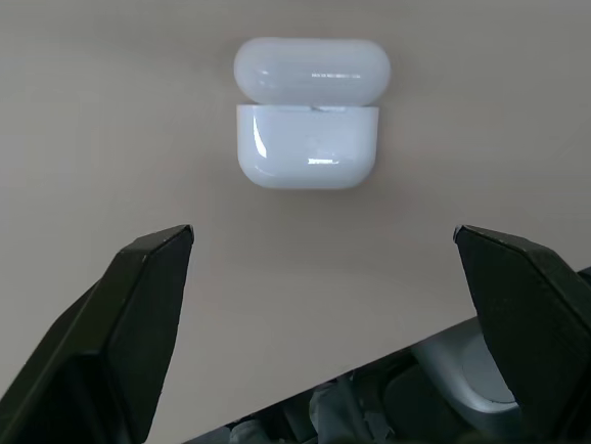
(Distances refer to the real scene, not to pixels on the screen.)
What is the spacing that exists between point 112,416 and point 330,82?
0.102m

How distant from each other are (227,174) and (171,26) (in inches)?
2.17

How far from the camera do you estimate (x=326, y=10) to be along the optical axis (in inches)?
5.55

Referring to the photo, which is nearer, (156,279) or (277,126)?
(156,279)

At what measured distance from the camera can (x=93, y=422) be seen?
2.42 inches

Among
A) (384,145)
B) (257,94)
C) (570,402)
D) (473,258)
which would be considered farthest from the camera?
(384,145)

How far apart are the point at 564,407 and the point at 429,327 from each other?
4.04 inches

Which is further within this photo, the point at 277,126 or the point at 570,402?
the point at 277,126

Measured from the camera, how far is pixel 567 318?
6.4 centimetres

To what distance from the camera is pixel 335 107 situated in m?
0.126

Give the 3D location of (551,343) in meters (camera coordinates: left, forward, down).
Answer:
(-0.043, 0.067, 0.020)

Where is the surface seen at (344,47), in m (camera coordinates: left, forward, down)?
(-0.015, 0.121, -0.053)

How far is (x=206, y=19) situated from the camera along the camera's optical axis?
138 mm

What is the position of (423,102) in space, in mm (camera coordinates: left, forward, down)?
(-48, 150, -45)

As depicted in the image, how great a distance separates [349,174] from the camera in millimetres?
133

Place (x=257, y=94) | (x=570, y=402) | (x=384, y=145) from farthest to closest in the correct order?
(x=384, y=145)
(x=257, y=94)
(x=570, y=402)

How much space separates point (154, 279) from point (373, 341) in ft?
0.391

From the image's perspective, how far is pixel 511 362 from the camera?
76 mm

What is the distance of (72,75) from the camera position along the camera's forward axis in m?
0.138

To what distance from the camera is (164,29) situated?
0.137 meters

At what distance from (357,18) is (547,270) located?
0.110 m

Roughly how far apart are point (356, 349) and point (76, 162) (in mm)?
133

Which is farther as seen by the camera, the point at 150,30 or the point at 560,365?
the point at 150,30
